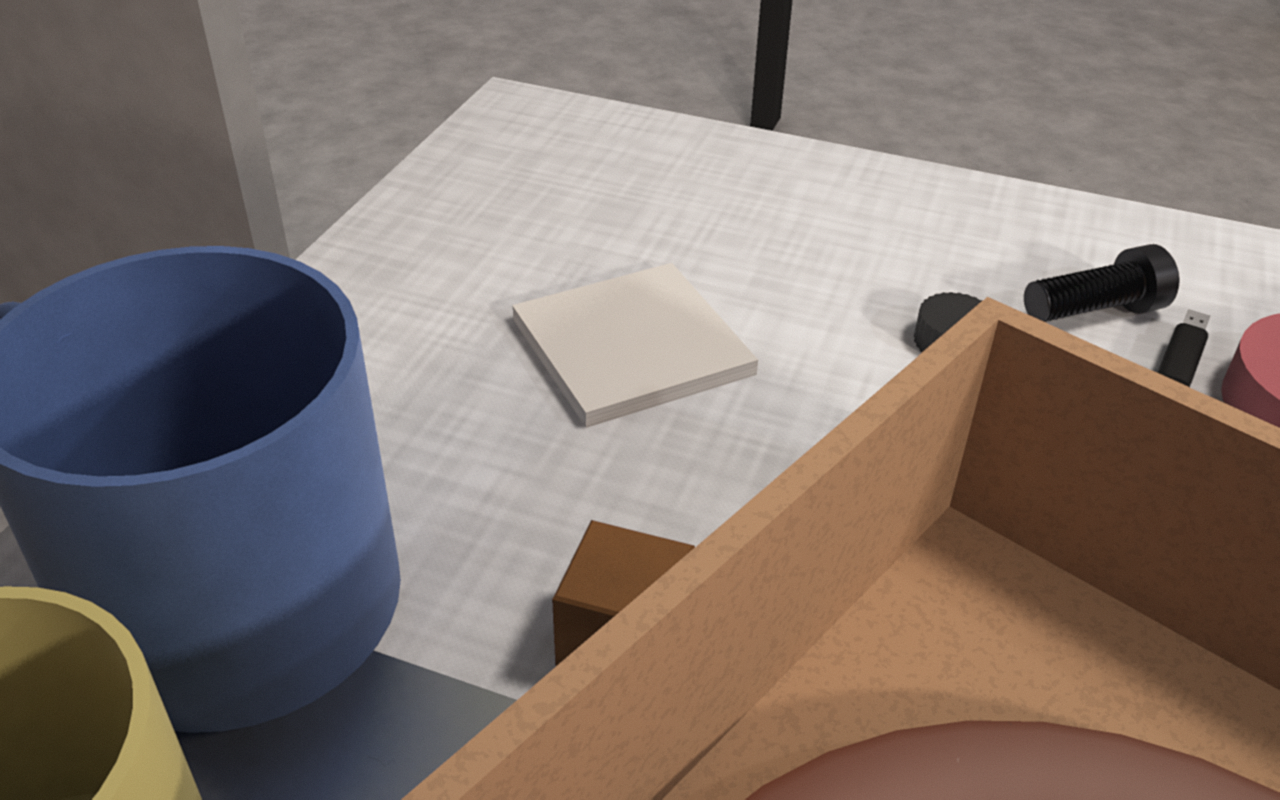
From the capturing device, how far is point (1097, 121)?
85.56 inches

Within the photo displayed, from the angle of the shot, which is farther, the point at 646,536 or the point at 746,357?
the point at 746,357

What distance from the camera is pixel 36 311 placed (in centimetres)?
30.0

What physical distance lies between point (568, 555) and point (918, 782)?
0.122 metres

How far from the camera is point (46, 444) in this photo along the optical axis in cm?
31.4

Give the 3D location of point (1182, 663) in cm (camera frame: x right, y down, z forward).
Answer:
(14.8, 7.2, 32.8)

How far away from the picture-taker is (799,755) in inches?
11.99

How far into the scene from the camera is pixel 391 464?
38.7 cm

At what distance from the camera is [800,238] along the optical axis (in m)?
0.491

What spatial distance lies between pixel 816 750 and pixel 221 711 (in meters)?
0.151

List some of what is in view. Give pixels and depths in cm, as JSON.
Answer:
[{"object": "bolt", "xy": [1109, 286], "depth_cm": 43.9}, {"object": "tile", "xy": [632, 343], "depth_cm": 42.5}]

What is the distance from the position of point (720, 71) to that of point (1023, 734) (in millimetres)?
2132

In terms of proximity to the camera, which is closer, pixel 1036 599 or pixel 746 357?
pixel 1036 599

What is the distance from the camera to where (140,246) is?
4.729 feet

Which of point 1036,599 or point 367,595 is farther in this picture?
point 1036,599

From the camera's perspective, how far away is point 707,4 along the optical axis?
2.543 meters

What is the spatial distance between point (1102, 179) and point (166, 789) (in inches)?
80.06

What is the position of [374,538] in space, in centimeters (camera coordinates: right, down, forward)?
(-6.9, 3.6, 31.4)
